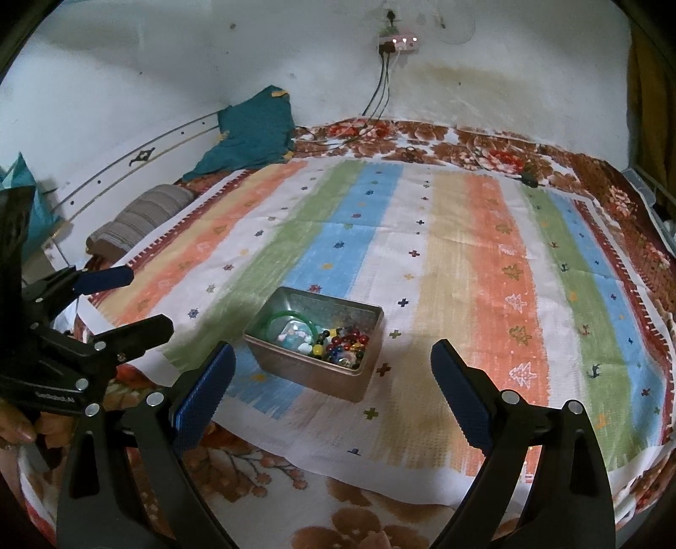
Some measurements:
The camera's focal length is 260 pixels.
1. Which of these is closer to the viewer: point (241, 77) or point (300, 314)?
point (300, 314)
2. Estimate how far point (300, 314) lies from point (501, 340) in the physical scene. Measure in metres. Just the number.
0.285
3. Range to point (310, 349), in metres? Just the number.
0.326
